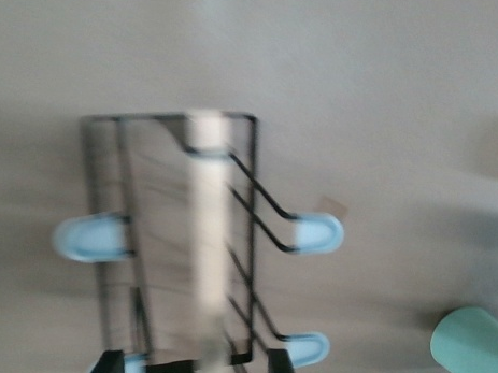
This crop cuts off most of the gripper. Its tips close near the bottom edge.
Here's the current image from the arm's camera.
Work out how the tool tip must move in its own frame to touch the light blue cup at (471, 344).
Right 0.250 m, then down 0.086 m, then forward 0.228 m

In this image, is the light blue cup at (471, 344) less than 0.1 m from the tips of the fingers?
No

